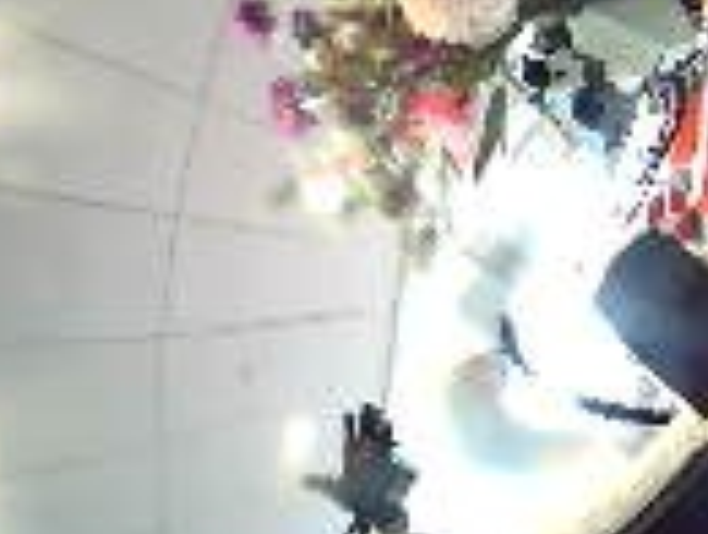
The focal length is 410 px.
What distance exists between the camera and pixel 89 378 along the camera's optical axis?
169.7 centimetres

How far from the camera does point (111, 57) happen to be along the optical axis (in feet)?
4.960

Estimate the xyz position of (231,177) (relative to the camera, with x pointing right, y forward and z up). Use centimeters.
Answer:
(-66.1, 216.7, 45.9)

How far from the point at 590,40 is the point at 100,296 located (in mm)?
1960

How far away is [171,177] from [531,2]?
1935 millimetres

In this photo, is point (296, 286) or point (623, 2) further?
point (296, 286)

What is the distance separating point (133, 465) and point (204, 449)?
454 millimetres

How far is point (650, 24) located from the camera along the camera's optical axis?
0.764 ft

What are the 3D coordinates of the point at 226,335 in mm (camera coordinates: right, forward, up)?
(-717, 2329, -386)

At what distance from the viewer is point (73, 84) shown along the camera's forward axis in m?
1.417

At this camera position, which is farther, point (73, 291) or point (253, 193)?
point (253, 193)

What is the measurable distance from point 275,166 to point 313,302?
987 millimetres

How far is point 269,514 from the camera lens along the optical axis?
9.117 feet

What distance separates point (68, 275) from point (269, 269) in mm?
1168

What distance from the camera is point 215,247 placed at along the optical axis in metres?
2.179

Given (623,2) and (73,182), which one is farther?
(73,182)

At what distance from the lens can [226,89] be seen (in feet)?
6.605

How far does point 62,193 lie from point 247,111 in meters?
1.051

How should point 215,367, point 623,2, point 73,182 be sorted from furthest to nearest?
point 215,367, point 73,182, point 623,2

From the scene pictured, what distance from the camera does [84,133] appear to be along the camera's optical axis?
150.9 centimetres

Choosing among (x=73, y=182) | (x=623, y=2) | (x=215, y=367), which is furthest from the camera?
(x=215, y=367)

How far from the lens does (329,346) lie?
3.139 metres

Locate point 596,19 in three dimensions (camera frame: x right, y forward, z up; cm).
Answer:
(18.7, 25.1, 19.4)
